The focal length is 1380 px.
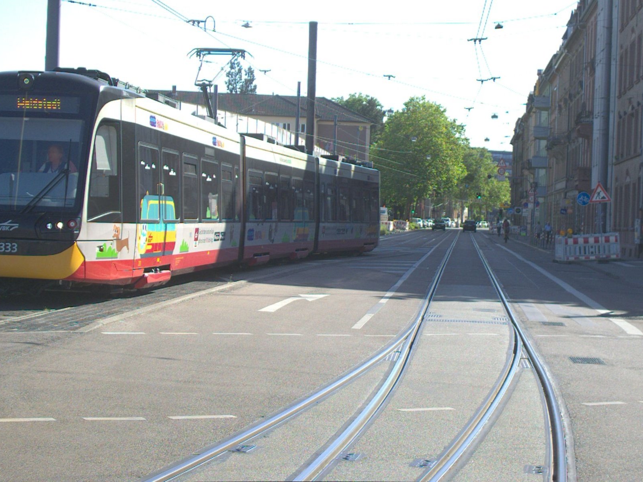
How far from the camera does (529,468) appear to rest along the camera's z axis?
30.2 ft

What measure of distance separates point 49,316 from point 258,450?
34.6 feet

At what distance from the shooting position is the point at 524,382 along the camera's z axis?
1408 cm

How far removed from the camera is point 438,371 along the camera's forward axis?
577 inches

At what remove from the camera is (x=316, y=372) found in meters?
14.2

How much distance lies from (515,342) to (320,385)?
582 cm

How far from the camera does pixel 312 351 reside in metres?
16.1

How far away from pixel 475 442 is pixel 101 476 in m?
2.96

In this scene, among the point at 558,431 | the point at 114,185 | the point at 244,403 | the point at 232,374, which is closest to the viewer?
the point at 558,431

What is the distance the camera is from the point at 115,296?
875 inches

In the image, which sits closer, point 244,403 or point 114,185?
point 244,403

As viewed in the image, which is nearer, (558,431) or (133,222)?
(558,431)

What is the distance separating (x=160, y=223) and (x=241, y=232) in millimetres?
7739

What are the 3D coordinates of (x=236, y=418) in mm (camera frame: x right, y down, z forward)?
(-668, 1395, 10856)

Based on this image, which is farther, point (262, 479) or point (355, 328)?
point (355, 328)

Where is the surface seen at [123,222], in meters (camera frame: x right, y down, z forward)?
(-2.96, -0.27, 20.57)

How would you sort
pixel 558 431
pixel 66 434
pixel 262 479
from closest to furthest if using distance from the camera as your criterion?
1. pixel 262 479
2. pixel 66 434
3. pixel 558 431

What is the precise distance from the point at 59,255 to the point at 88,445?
34.3ft

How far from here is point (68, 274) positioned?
64.2 ft

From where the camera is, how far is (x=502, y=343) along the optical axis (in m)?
18.4

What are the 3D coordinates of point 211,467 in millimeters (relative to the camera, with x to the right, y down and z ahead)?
(-711, 1451, 8850)

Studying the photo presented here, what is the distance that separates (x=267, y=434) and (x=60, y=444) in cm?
166

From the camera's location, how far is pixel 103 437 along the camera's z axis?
9.64 metres
